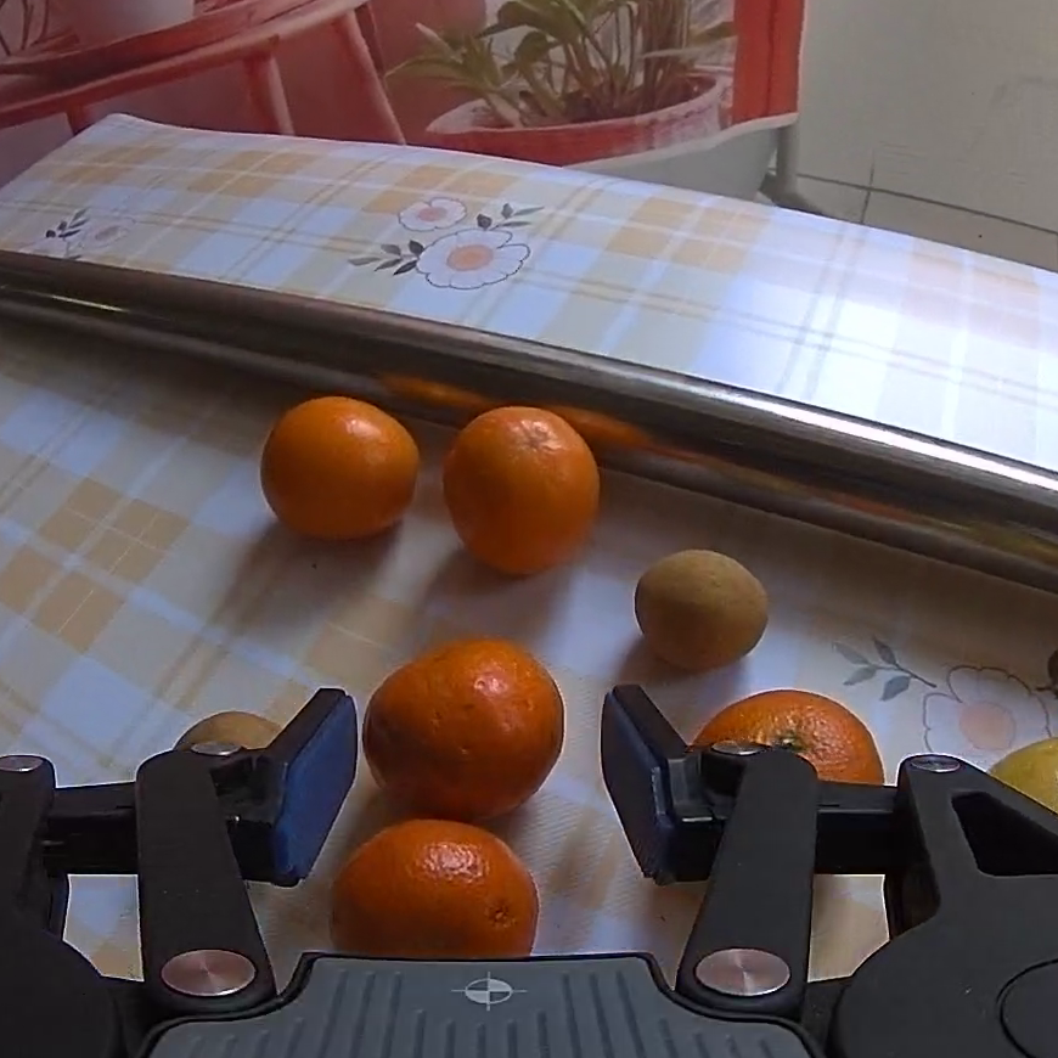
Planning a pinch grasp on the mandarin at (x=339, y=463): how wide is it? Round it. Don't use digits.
four centimetres
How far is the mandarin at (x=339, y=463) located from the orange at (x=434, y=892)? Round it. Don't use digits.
eleven centimetres
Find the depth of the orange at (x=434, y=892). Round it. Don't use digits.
fourteen centimetres
